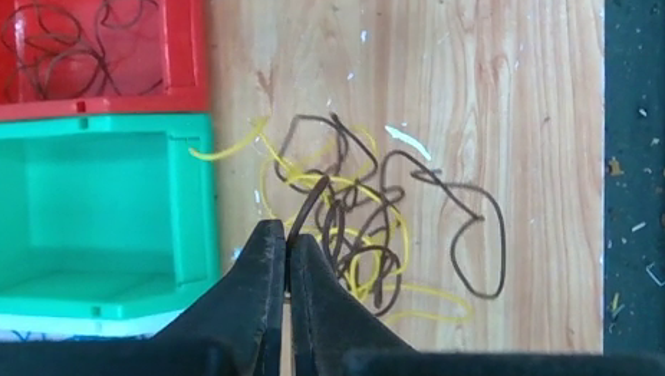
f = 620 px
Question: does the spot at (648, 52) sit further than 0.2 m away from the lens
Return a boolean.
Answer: True

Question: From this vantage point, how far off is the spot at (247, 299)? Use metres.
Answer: Roughly 0.10 m.

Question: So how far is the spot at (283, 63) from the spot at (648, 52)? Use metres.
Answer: Roughly 0.21 m.

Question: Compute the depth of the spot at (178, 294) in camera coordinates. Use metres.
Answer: Roughly 0.38 m.

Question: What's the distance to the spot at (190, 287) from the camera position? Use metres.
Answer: Roughly 0.38 m.

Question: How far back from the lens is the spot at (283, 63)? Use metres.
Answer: Roughly 0.40 m.

